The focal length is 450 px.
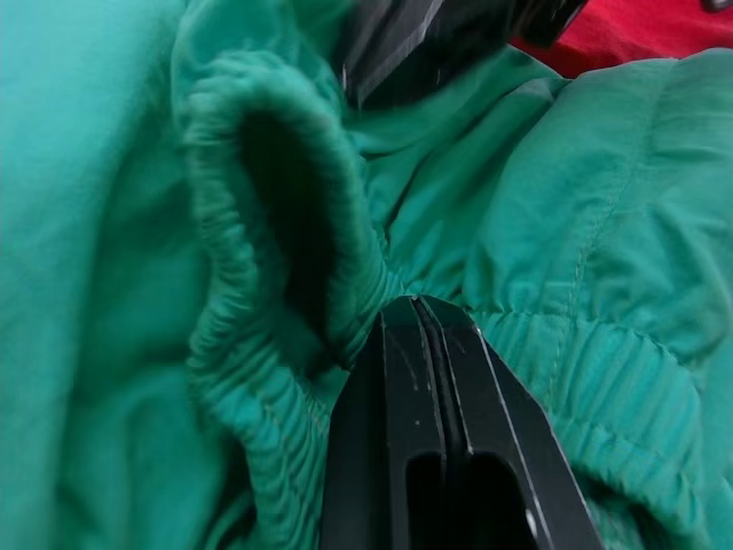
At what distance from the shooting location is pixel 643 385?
0.08 m

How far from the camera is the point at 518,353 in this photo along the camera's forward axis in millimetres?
87

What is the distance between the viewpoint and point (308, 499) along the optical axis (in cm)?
6.9

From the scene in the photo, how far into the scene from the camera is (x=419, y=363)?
0.07m

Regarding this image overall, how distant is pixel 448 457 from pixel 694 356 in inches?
2.22

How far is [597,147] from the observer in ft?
0.37

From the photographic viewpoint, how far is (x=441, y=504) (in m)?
0.06

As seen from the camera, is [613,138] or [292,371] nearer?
[292,371]

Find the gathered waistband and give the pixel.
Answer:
[246, 206]

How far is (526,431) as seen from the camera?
6.1cm

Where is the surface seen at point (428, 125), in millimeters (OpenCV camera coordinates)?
(17, -41, 124)

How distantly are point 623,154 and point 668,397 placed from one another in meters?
0.06

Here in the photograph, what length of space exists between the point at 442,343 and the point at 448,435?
0.056 ft

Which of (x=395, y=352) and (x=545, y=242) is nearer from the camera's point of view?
(x=395, y=352)

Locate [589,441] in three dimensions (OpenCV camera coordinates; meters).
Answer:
(0.038, 0.029, 0.076)

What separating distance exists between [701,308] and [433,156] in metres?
0.07

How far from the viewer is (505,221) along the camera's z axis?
10.5cm
